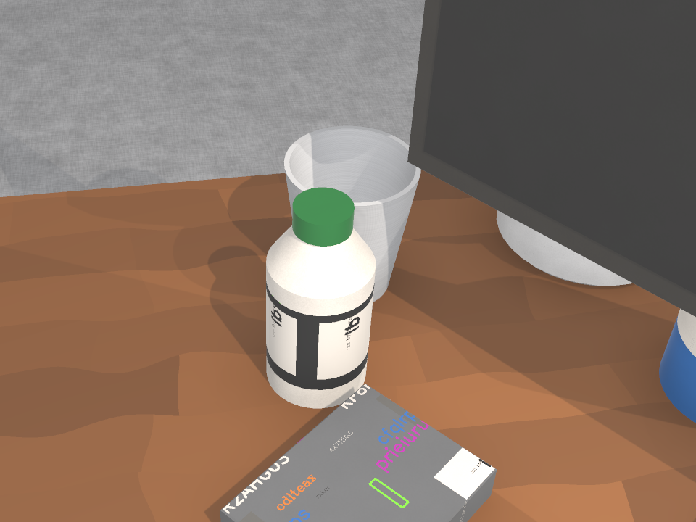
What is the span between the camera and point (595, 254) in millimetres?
437

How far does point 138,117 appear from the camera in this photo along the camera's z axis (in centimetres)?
208.5

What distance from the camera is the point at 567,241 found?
1.459ft

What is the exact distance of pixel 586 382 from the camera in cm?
56.5

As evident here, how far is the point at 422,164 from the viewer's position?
0.484m

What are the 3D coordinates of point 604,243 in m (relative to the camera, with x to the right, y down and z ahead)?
(0.110, -0.007, 0.430)

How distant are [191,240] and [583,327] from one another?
250mm

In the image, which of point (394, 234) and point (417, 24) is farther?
point (417, 24)

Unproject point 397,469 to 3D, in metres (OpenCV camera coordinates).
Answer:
(0.024, 0.101, 0.485)

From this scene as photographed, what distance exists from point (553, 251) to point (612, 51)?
247 millimetres

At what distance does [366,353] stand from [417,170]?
0.353 ft

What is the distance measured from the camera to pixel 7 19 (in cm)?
237.0

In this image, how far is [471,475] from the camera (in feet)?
1.589

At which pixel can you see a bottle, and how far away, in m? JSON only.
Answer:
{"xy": [319, 302], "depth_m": 0.490}

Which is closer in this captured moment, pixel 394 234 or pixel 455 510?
pixel 455 510

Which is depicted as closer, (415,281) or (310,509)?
(310,509)

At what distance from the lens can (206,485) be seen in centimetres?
50.0

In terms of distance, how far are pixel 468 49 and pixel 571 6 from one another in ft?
0.185
